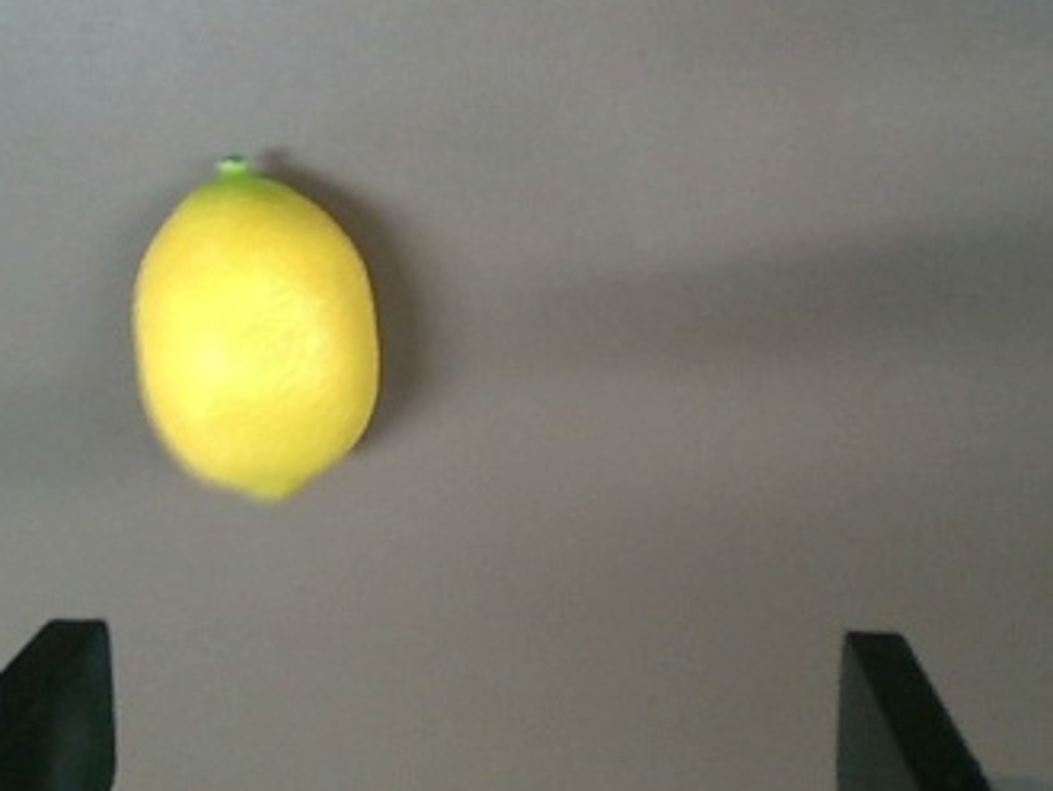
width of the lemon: 8 centimetres
